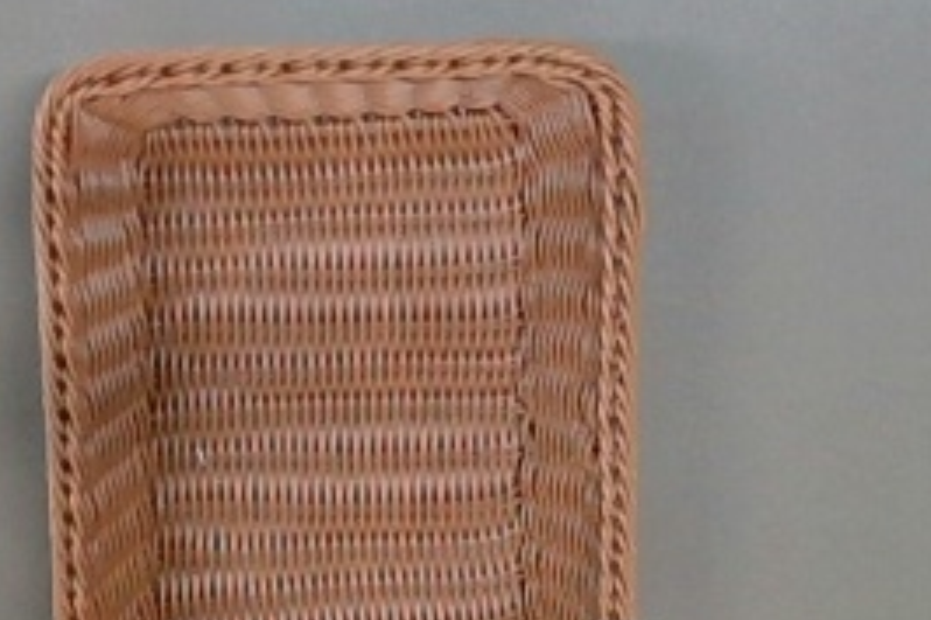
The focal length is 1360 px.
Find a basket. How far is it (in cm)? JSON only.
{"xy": [334, 278], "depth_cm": 60.0}
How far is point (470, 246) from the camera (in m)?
0.597
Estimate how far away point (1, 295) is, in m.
0.610
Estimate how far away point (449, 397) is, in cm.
60.7
